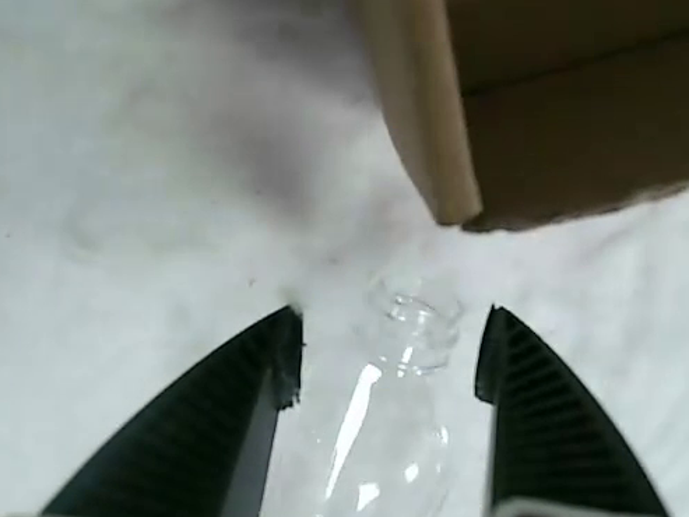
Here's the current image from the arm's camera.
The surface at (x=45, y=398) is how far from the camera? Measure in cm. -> around 17.1 cm
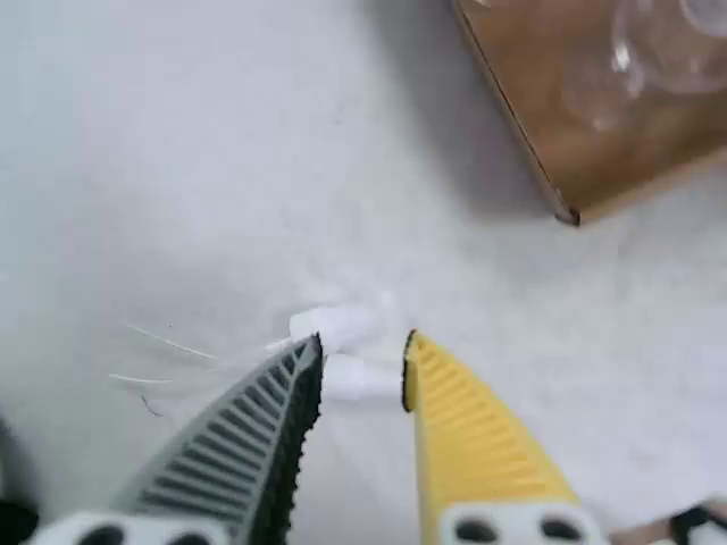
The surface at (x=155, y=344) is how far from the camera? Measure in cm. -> around 30.2 cm
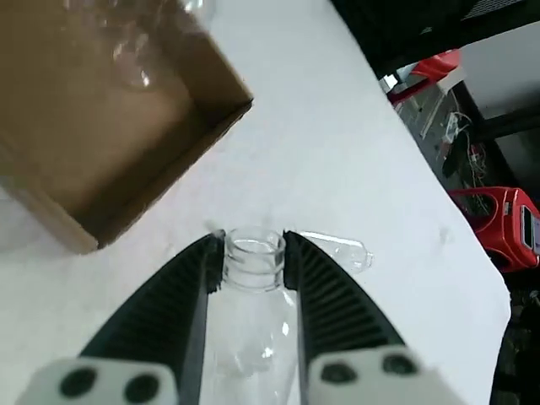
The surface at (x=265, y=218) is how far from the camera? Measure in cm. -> around 33.3 cm
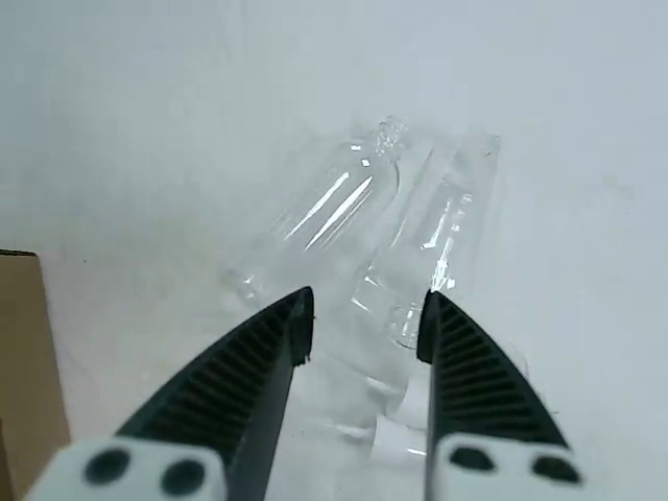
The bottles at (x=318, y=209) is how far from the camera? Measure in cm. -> around 25.6 cm
